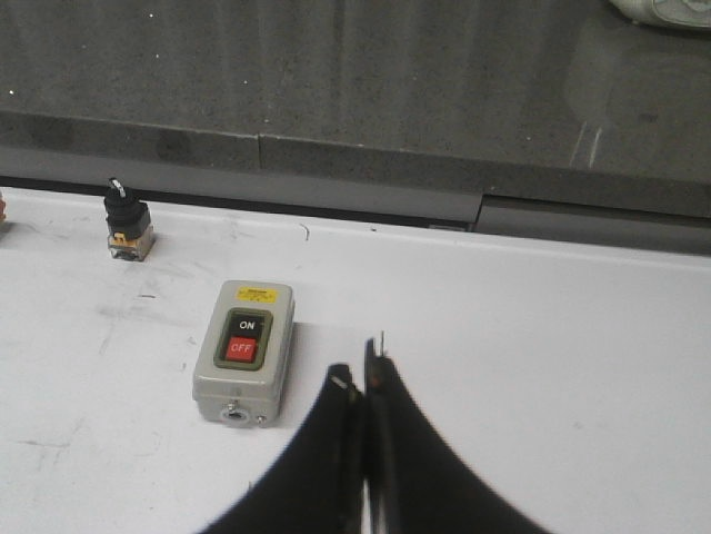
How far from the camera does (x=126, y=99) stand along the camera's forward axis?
0.535 m

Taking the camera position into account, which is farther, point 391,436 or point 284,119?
point 284,119

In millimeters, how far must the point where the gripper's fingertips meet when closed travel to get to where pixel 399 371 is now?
327

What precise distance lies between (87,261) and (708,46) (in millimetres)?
860

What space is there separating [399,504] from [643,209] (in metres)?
0.542

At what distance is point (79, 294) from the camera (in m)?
0.469

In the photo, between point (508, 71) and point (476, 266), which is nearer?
point (476, 266)

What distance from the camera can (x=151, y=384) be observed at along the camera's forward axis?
16.07 inches

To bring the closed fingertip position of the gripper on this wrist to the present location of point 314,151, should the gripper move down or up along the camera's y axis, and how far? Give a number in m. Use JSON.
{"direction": "up", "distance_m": 0.128}

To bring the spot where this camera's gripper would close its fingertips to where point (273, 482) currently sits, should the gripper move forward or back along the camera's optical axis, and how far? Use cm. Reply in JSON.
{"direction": "back", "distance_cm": 4.4}

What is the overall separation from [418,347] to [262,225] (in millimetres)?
207

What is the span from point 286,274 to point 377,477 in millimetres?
427

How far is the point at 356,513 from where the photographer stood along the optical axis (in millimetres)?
77

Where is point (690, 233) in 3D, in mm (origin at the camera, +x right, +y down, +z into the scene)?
(343, -21, 560)

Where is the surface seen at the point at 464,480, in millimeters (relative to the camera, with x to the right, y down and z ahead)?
(15, 29, 72)

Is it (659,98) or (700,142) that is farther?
(659,98)

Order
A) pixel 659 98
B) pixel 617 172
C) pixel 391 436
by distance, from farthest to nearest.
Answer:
pixel 659 98, pixel 617 172, pixel 391 436

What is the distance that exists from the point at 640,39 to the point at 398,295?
1.903 ft

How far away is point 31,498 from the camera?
0.341 meters

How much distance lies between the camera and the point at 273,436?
38.3 cm

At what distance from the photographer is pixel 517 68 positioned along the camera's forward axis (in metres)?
0.675

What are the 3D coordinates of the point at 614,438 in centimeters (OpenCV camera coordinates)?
(19.2, 13.5, 40.4)

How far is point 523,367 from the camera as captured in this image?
448 millimetres

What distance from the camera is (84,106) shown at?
1.705 ft

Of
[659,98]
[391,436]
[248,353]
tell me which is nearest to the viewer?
[391,436]

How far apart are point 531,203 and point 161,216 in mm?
372

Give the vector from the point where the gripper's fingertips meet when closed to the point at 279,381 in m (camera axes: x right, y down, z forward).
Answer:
(-0.053, 0.055, 0.260)
